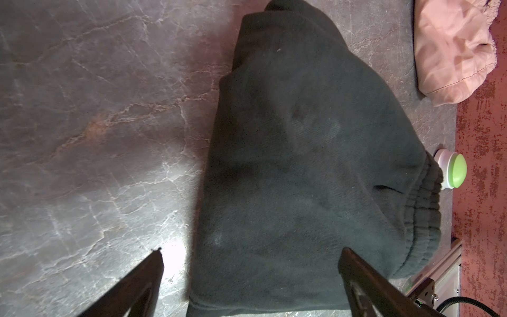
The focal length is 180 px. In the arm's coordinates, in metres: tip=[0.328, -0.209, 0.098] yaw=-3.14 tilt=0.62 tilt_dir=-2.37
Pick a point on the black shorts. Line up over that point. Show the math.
Black shorts: pixel (301, 164)
Where the gripper would land: (218, 222)
Error right in the image ≈ 0.051 m
Error up in the image ≈ 0.044 m
Image right, in the arm's axes = (cos(yaw), sin(yaw)) = (cos(-3.14), sin(-3.14)) = (-1.000, -0.002)
Image up, in the arm's axes = (-sin(yaw), cos(yaw)) = (0.002, -1.000)
Move = error right · image right + error up · image up = 0.051 · (-1.000, -0.002) + 0.044 · (0.002, -1.000) = (-0.051, -0.044) m
Target = tip + move = (0.328, -0.209) + (-0.051, -0.044) = (0.277, -0.253) m
Distance to move = √((-0.051)² + (-0.044)²) = 0.067 m
Lined up already (within 0.02 m)? 0.067 ≥ 0.02, so no
